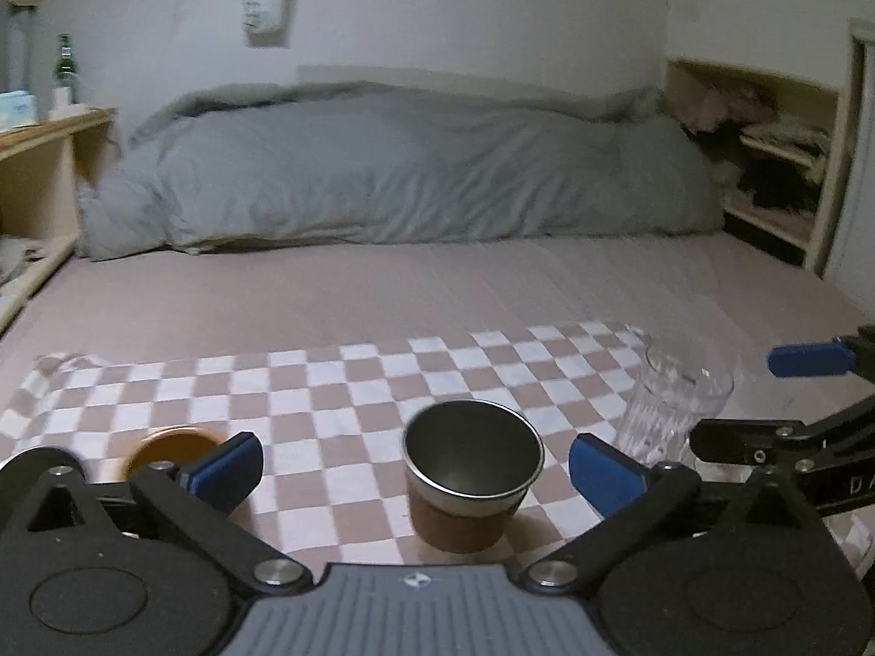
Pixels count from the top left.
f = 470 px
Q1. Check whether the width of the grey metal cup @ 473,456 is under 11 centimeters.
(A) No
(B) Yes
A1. (B) Yes

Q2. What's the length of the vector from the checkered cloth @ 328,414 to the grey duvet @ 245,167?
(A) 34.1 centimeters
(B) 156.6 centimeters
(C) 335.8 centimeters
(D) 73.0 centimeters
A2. (D) 73.0 centimeters

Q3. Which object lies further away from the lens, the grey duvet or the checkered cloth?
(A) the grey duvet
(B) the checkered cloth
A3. (A) the grey duvet

